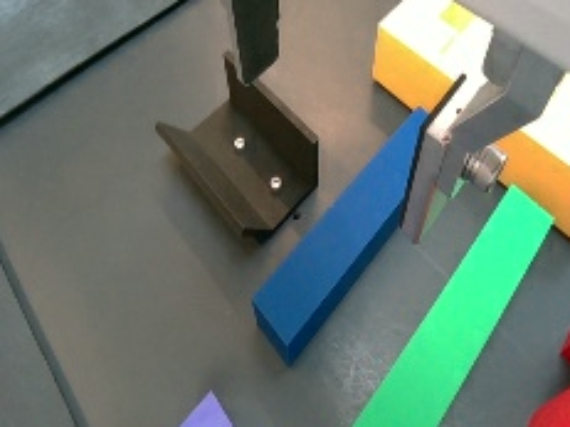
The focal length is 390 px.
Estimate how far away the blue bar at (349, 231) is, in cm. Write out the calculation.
Actual span: about 5.1 cm
Edges: (324, 212), (377, 253)
Span in pixels = sqrt((377 - 324)^2 + (253 - 212)^2) = 67 px
Distance = focal length * actual span / span in pixels = 390 * 5.1 / 67 = 29.7 cm
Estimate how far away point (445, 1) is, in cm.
38.3
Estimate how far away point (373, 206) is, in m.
0.298
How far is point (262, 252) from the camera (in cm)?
32.3
